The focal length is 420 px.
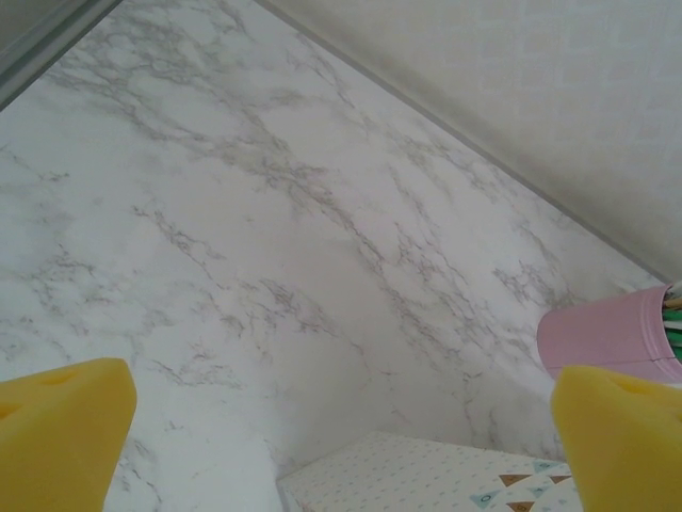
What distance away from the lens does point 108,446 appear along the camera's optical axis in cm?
8.6

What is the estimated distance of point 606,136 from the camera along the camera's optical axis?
1.788 feet

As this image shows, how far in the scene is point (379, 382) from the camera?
17.35 inches

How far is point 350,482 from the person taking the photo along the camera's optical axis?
0.301 m

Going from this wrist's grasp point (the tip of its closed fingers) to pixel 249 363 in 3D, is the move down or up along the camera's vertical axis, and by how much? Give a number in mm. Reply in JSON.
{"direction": "down", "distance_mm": 73}

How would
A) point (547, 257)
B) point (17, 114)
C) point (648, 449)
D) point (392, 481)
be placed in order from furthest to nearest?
point (547, 257), point (17, 114), point (392, 481), point (648, 449)

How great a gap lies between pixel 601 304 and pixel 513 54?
0.318m

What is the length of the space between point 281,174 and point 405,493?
34.1 cm

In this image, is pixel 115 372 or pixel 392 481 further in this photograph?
pixel 392 481

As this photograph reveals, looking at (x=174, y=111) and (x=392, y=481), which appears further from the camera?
(x=174, y=111)

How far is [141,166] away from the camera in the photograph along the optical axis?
0.413m

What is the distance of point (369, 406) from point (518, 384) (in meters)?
0.209

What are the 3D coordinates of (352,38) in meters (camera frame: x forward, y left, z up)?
(0.565, -0.018, 0.295)

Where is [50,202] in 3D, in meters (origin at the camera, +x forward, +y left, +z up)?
(0.371, 0.260, 0.048)

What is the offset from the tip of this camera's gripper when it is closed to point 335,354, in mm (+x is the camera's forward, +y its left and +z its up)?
(336, 5, -73)

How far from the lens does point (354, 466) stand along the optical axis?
0.331 meters

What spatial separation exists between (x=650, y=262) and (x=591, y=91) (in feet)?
1.195

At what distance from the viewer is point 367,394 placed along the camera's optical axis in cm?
43.1

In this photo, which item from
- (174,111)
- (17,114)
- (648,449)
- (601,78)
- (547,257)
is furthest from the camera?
(547,257)

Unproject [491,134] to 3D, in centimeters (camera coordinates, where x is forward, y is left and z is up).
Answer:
(61.5, -22.7, 17.8)

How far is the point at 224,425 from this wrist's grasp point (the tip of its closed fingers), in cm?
31.8

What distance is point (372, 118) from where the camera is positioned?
553mm

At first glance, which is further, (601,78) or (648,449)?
(601,78)

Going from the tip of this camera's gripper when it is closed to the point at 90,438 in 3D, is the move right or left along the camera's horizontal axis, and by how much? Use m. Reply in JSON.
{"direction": "left", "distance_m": 0.050}

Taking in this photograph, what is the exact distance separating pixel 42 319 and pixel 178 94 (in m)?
0.265

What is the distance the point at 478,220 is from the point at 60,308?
492mm

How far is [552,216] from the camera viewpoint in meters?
0.636
